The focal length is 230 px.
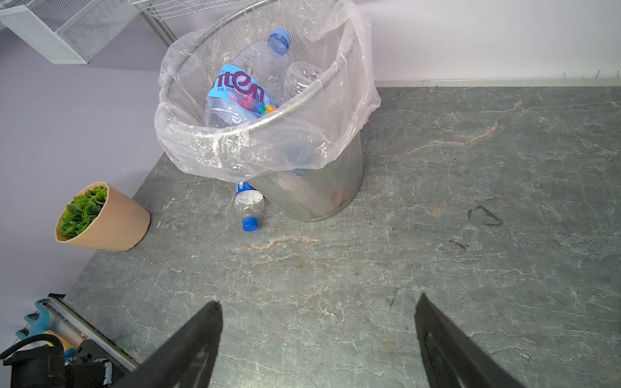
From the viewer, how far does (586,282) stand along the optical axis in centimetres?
29.5

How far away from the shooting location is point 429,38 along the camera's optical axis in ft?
1.551

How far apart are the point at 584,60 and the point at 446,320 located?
2.126 feet

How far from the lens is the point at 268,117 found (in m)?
0.207

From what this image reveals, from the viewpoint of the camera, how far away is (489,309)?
31.6 centimetres

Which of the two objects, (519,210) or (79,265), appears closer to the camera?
(519,210)

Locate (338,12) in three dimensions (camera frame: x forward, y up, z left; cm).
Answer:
(25.1, 19.6, -3.2)

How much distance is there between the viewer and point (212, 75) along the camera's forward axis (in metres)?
0.365

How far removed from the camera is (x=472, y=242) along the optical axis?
35.7 cm

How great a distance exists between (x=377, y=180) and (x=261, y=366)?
36.9 cm

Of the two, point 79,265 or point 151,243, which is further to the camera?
point 79,265

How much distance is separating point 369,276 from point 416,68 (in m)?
0.473

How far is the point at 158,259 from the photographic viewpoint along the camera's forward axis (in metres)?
0.550

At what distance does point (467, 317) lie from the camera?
1.052 feet

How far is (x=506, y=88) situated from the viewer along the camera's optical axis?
45.6 cm

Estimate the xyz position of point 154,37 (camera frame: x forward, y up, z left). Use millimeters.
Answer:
(707, 461, 488)

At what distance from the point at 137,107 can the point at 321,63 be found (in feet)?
2.122

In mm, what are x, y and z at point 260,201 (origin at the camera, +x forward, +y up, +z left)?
(493, -15, 105)

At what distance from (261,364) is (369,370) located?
0.568 ft

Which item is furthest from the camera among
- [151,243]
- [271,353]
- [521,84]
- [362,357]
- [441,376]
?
[151,243]

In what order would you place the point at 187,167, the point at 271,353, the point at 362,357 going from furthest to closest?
the point at 271,353 > the point at 362,357 > the point at 187,167

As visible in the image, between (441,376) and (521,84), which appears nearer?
(441,376)
